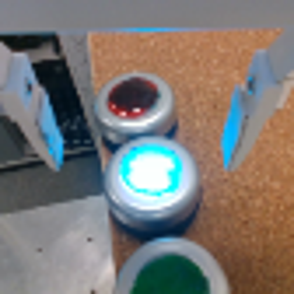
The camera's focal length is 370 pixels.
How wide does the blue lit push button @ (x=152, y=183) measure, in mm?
61 mm.
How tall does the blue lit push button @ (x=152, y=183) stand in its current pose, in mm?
44 mm.
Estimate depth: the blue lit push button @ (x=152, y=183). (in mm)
245 mm.
